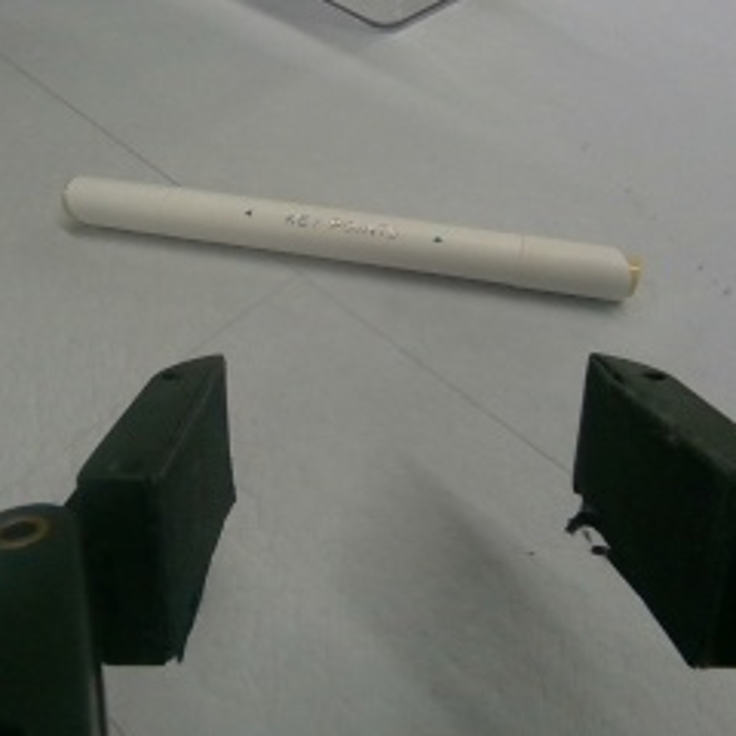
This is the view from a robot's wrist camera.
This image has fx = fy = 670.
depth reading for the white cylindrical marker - 16 centimetres
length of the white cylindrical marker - 15 centimetres
